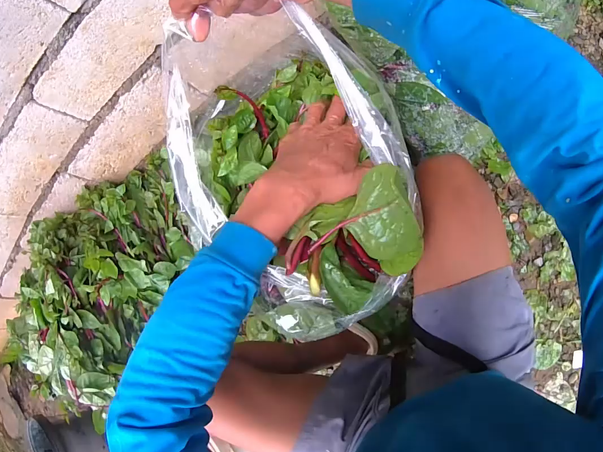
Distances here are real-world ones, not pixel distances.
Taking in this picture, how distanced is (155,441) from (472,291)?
42.6cm

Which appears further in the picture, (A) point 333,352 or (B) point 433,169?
(A) point 333,352

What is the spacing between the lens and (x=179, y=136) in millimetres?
340

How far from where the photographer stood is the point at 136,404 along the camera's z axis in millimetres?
221

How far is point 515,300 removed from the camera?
43.7 cm

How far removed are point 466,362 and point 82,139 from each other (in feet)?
3.106

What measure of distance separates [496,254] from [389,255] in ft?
0.797

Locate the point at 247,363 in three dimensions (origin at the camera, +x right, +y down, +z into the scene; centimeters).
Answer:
(-8.9, 21.7, 51.6)

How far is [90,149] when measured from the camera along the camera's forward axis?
78.5cm

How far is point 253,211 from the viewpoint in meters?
0.294

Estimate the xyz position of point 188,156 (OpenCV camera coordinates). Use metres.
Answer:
(-0.116, -0.071, 0.339)

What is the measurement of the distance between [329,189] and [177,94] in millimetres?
186

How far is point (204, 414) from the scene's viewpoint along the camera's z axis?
0.850 feet

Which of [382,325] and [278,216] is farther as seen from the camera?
[382,325]

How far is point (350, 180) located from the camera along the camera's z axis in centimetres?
32.4

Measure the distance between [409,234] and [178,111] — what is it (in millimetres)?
258

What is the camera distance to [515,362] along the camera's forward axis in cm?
40.5

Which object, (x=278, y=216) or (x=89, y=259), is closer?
(x=278, y=216)

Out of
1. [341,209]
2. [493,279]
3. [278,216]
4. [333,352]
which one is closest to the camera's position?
[278,216]

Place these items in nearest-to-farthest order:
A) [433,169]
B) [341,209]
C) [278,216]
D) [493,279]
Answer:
1. [278,216]
2. [341,209]
3. [493,279]
4. [433,169]

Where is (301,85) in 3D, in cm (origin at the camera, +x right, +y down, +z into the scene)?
(-0.3, -18.0, 41.9)

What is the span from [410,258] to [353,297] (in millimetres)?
60

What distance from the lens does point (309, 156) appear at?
311 mm
